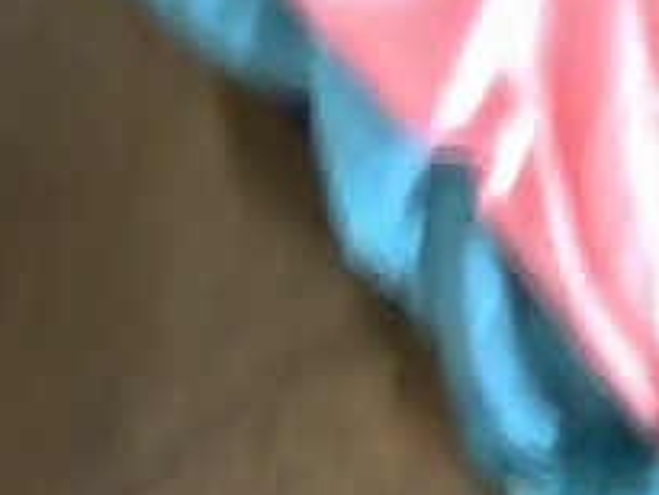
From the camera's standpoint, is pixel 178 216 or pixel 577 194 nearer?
pixel 577 194

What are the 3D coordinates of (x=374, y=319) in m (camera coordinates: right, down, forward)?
(0.013, 0.020, 0.284)

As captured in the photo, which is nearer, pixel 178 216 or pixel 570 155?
pixel 570 155

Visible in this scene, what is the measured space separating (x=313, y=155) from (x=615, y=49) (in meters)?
0.10

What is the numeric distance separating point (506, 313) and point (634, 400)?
0.114 feet

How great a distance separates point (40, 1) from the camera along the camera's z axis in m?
0.31

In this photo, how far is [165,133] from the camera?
0.986 feet

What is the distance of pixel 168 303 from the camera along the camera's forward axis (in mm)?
298

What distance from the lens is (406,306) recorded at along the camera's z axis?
0.28 m

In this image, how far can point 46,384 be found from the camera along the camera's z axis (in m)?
0.30

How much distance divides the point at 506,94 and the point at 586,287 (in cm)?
4.3

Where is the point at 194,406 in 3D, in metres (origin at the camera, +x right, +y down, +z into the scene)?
(-0.036, 0.045, 0.295)

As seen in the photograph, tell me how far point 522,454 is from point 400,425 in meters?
0.06

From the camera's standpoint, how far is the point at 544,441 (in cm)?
22.7

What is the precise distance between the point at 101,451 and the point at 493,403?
12.5cm

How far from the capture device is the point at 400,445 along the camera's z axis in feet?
0.92

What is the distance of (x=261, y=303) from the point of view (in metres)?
0.29

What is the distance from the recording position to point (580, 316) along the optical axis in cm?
21.4

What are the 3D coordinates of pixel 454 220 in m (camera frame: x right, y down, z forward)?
(0.028, -0.006, 0.229)
